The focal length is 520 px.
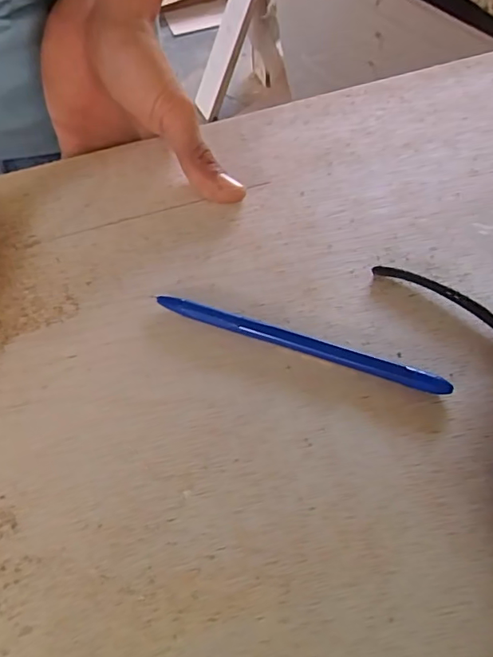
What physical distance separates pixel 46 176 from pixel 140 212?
7.4 cm

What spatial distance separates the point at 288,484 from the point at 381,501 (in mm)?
35

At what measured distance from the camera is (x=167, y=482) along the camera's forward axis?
0.204 metres

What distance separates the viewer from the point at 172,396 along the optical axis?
8.96 inches

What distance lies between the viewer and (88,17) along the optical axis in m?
0.287

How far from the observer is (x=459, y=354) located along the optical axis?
0.224 meters

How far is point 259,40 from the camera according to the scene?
1676mm

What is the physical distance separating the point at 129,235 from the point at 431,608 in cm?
22.8

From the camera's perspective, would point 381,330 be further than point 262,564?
Yes

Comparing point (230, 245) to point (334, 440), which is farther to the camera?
point (230, 245)

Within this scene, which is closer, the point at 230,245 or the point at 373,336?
the point at 373,336

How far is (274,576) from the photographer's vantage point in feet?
0.594

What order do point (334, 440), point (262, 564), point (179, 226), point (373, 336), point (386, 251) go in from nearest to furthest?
point (262, 564), point (334, 440), point (373, 336), point (386, 251), point (179, 226)

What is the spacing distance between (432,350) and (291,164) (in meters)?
0.149

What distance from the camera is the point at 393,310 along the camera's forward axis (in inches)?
9.67

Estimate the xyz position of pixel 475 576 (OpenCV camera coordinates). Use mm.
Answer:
(77, 83, 175)

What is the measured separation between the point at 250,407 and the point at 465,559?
0.095 meters

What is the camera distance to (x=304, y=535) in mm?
189

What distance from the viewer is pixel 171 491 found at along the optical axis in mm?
202

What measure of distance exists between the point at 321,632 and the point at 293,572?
0.020m

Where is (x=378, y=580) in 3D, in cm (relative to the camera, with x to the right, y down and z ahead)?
(4.5, 8.6, 17.8)

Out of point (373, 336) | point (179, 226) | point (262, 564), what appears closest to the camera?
point (262, 564)

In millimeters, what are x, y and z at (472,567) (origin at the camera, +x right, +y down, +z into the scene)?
(77, 81, 177)
